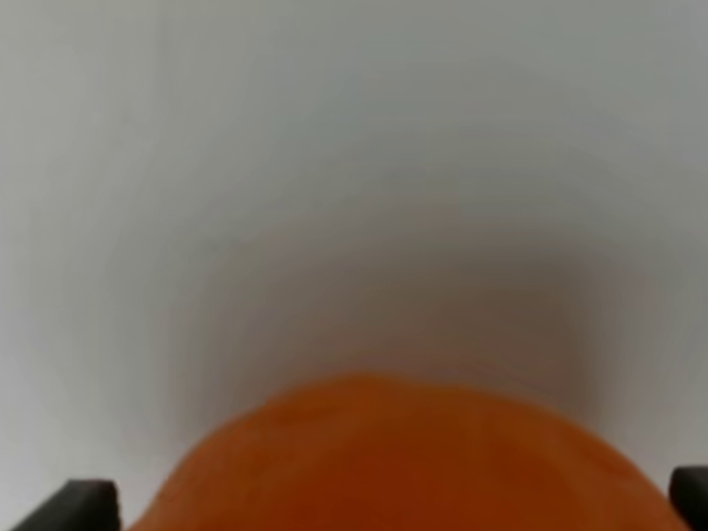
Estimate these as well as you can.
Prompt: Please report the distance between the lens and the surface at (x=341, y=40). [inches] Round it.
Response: Looks like 5 inches.

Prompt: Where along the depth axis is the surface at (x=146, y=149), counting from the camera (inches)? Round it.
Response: The camera is 5 inches from the surface at (x=146, y=149).

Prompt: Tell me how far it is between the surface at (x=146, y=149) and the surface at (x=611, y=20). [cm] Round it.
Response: It's about 7 centimetres.

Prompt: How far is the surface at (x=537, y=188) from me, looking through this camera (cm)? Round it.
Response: I'd say 14 centimetres.

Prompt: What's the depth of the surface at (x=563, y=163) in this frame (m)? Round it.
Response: The surface at (x=563, y=163) sits about 0.14 metres away.

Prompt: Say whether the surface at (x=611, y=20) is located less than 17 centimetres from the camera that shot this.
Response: Yes

